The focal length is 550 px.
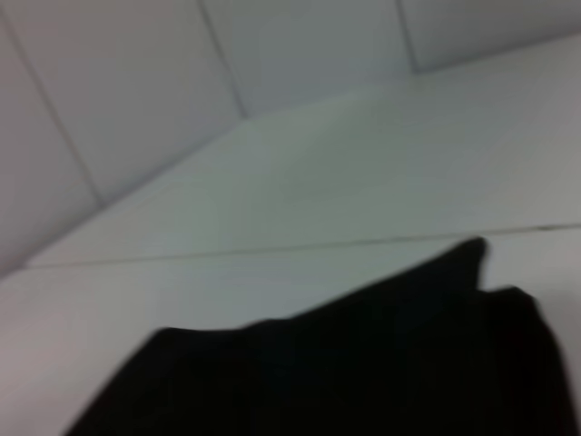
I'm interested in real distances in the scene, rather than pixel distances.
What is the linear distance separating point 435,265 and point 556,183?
132 mm

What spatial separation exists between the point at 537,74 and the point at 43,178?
74.3cm

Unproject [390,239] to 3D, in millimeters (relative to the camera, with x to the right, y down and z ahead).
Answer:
(78, 16, 452)

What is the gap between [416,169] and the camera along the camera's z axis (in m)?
0.575

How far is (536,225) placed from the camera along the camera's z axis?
1.273 feet

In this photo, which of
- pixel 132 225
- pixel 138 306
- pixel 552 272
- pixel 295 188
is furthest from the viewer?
pixel 132 225

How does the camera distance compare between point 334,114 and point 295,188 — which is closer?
point 295,188

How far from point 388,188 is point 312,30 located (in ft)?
1.903

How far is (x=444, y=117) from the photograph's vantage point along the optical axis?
70.6 cm

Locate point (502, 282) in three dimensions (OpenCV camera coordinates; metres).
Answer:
(0.127, 0.039, 0.340)

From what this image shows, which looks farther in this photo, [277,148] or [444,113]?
[277,148]

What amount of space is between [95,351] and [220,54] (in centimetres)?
83.8

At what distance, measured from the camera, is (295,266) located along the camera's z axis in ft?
1.546

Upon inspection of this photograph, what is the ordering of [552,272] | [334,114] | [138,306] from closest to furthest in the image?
[552,272]
[138,306]
[334,114]

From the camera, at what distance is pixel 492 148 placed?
1.805 feet

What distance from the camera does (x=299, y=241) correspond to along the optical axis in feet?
1.697

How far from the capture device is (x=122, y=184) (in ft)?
3.241

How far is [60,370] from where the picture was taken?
0.456 metres

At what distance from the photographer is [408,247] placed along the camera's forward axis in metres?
0.428

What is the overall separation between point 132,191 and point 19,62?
10.84 inches

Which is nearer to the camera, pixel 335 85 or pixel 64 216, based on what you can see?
pixel 64 216

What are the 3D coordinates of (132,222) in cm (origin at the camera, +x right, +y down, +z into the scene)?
(-24.0, 0.4, 80.9)

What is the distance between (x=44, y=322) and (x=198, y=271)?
0.176 metres
